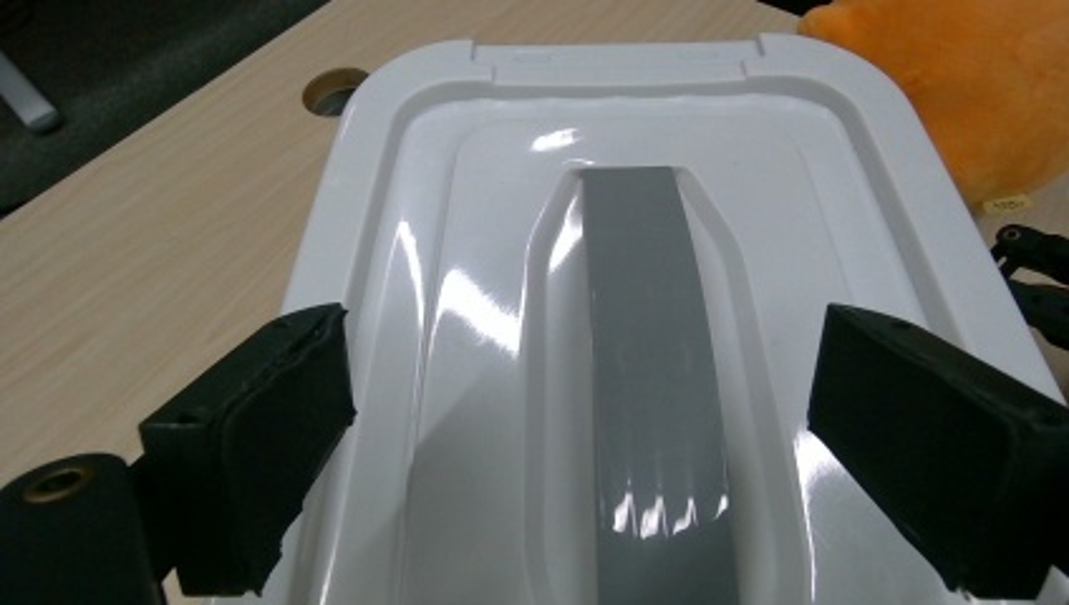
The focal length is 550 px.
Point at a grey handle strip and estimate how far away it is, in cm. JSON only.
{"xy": [666, 548], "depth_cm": 9.7}
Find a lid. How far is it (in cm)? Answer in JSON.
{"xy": [455, 515], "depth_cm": 11.1}
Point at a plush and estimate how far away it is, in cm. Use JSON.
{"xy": [974, 54], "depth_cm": 23.1}
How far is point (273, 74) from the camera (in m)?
0.38
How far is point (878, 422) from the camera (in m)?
0.08
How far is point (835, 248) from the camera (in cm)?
14.1
